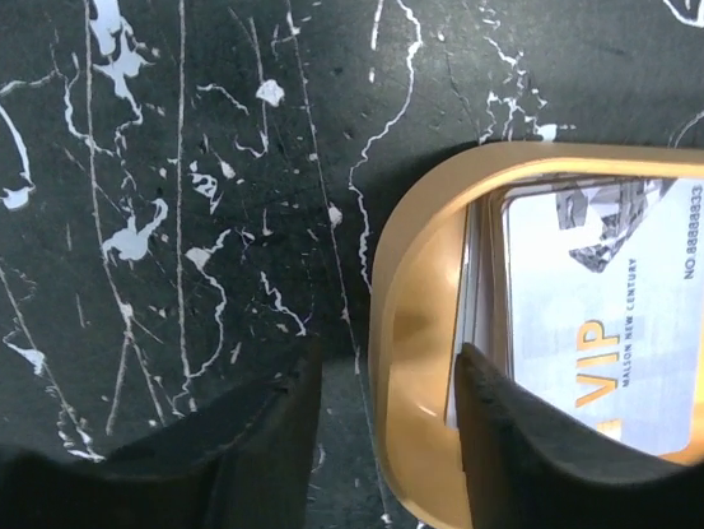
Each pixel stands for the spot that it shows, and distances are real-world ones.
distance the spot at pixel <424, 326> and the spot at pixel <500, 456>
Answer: ~8.6 cm
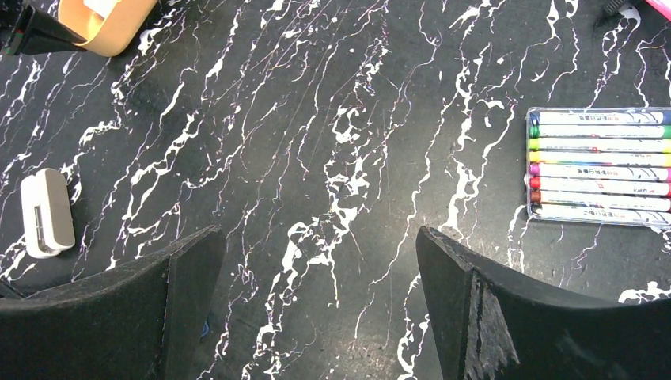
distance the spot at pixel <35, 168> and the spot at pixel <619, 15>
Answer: ~69.6 cm
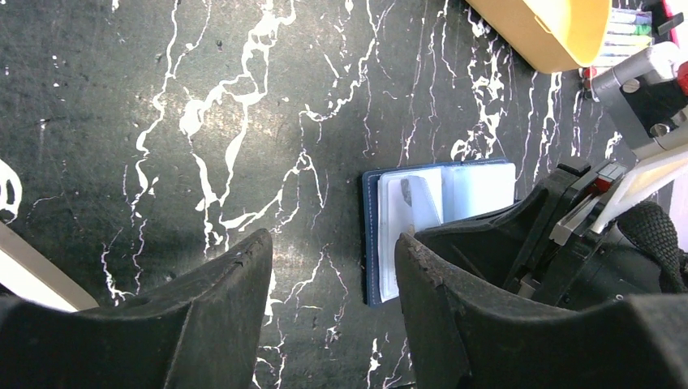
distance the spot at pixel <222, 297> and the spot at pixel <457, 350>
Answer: ~5.5 cm
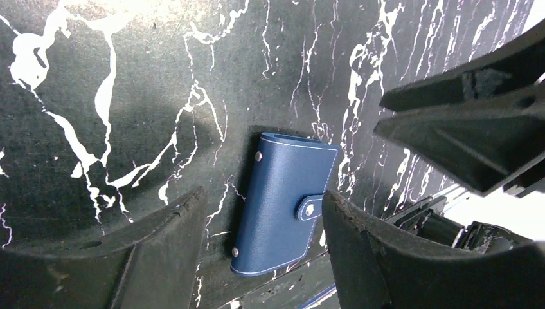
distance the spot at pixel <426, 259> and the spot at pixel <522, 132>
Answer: ~15.7 cm
